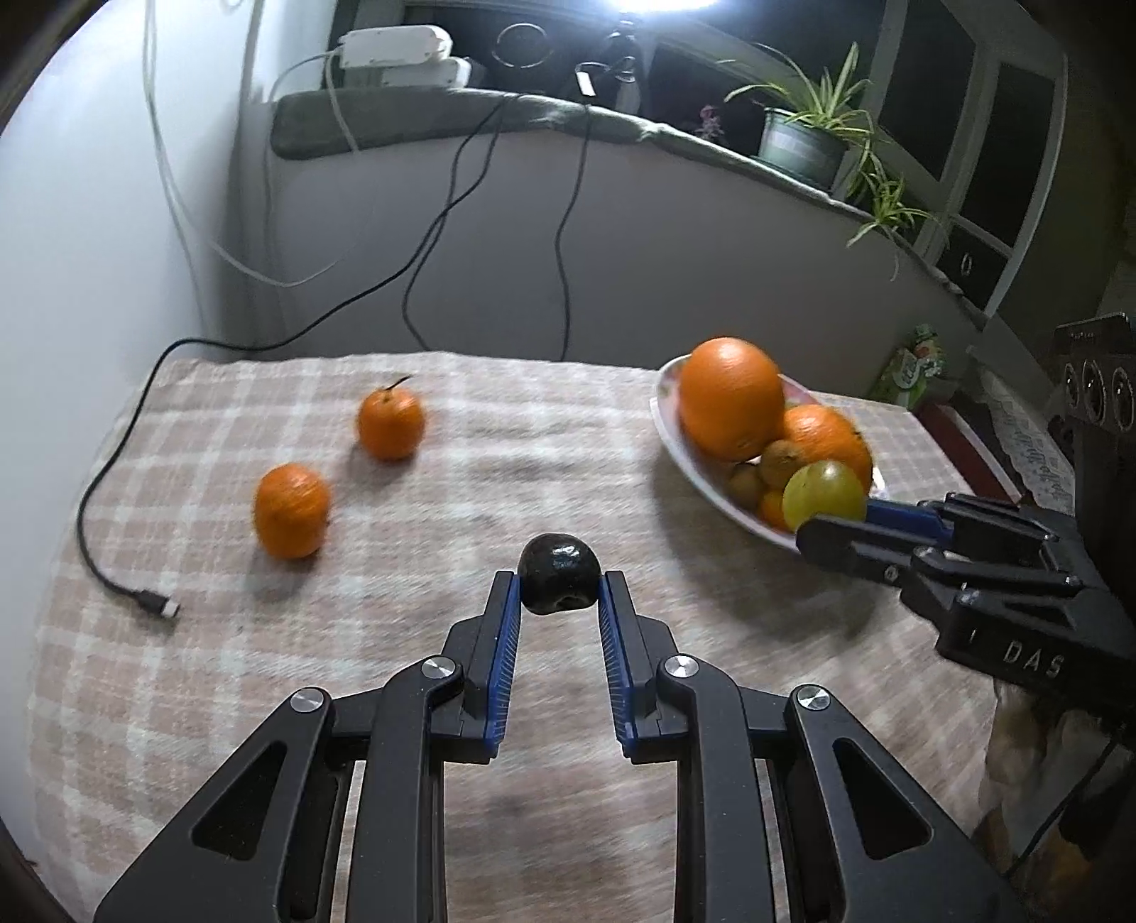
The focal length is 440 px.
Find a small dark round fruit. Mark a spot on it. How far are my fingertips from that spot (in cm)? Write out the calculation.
Where the fingertips would meet: at (559, 586), depth: about 13.1 cm
Small dark round fruit: at (558, 569), depth: about 11.7 cm
Ahead = object depth - fingertip depth = 11.7 - 13.1 = -1.4 cm
Right of the fingertips: about 0.0 cm
Down from the fingertips: about -0.9 cm
Distance = sqrt(ahead^2 + right^2 + down^2) = sqrt((-1.4)^2 + 0.0^2 + (-0.9)^2) = 1.7 cm
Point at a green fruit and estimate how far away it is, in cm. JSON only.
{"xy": [830, 488], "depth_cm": 13.5}
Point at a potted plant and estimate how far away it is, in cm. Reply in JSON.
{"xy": [806, 139], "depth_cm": 44.3}
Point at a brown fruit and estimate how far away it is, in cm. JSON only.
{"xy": [782, 456], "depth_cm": 20.2}
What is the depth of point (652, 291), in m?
0.565
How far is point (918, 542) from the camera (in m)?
0.104
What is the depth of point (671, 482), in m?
0.248
